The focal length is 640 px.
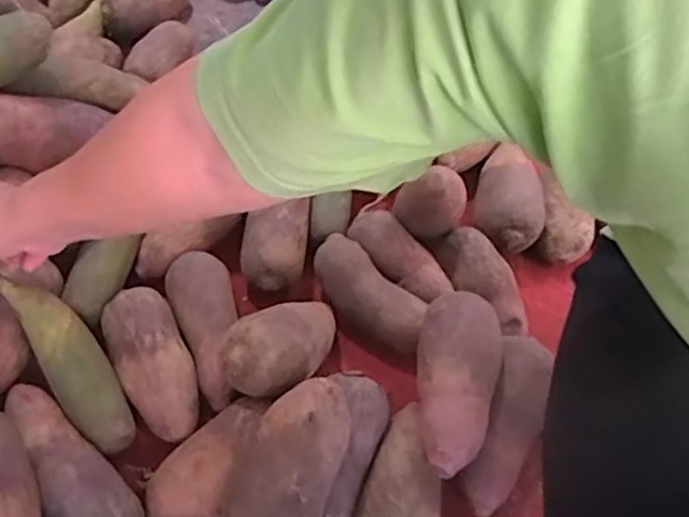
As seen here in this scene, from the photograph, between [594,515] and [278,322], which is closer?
[594,515]

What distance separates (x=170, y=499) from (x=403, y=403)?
26.4 cm

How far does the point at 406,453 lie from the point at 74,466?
0.944 feet

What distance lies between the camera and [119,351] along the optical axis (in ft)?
1.911

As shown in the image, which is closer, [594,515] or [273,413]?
[594,515]

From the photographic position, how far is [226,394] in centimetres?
59.4

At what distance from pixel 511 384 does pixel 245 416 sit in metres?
0.255

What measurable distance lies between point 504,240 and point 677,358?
0.413 m

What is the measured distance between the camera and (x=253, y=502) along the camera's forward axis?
45.8 centimetres

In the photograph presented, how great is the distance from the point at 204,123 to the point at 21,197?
0.191 meters

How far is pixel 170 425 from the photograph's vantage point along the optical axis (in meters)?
0.555

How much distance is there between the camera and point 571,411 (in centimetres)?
36.9

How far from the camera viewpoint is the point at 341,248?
687mm

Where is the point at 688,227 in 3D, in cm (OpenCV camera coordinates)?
(10.7, -0.8, 21.9)

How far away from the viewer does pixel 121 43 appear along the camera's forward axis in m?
0.861

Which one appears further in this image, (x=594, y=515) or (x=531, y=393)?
(x=531, y=393)

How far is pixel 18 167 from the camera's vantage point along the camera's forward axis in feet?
1.950

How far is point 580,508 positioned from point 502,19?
24.6 centimetres

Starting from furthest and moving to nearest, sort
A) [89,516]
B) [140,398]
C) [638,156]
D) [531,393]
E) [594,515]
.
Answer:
[531,393]
[140,398]
[89,516]
[594,515]
[638,156]

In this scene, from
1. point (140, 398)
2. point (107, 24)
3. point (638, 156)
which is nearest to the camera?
point (638, 156)

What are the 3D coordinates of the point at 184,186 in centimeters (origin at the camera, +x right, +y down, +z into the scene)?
(-9.0, -3.9, 35.8)

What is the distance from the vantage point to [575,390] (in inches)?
14.76

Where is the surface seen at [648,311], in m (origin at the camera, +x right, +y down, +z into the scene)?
(0.169, 0.032, 0.380)
